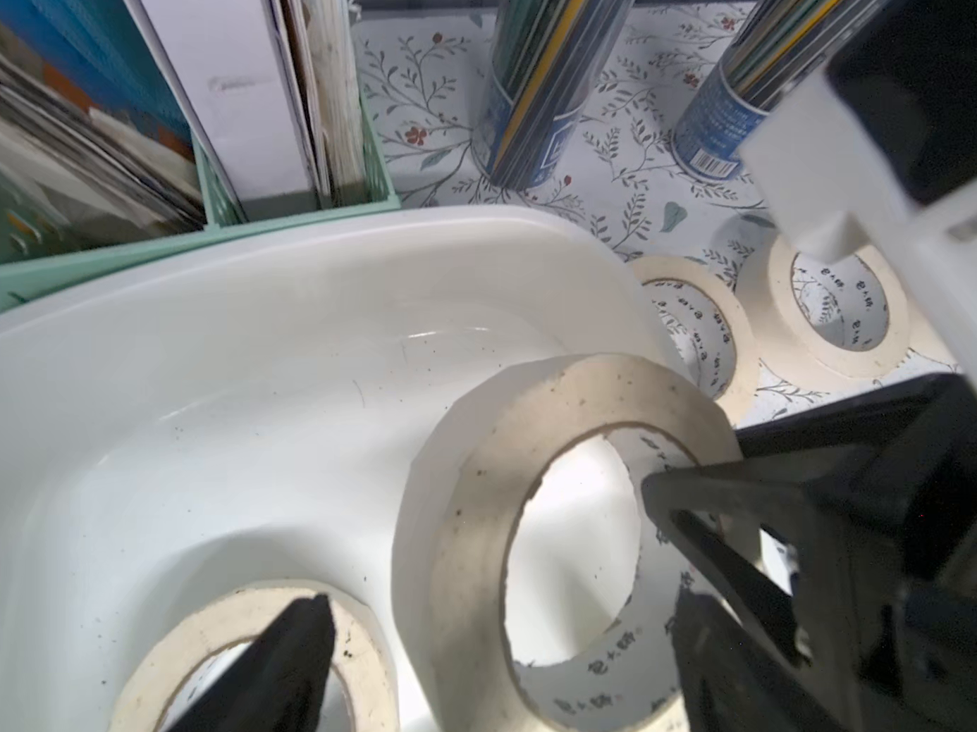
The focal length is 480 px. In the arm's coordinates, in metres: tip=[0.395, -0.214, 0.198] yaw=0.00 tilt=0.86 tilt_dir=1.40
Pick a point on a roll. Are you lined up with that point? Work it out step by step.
Roll: pixel (589, 714)
Where the gripper would land if lowered vertically: (483, 610)
Offset right in the picture: about 0.036 m
Offset up in the picture: about -0.029 m
Picture right, in the arm's axes = (cos(yaw), sin(yaw)) = (cos(0.00), sin(0.00)) = (1.000, 0.000)
Picture up, in the arm's axes = (-sin(yaw), cos(yaw)) = (0.000, 1.000)
Move = offset right * picture right + offset up * picture up = 0.036 * (1.000, 0.000) + (-0.029) * (0.000, 1.000) = (0.036, -0.029) m
New position = tip + move = (0.395, -0.214) + (0.036, -0.029) = (0.431, -0.243) m
Distance to move = sqrt(0.036^2 + (-0.029)^2) = 0.046 m
Lined up (within 0.02 m)? 0.046 >= 0.02, so no
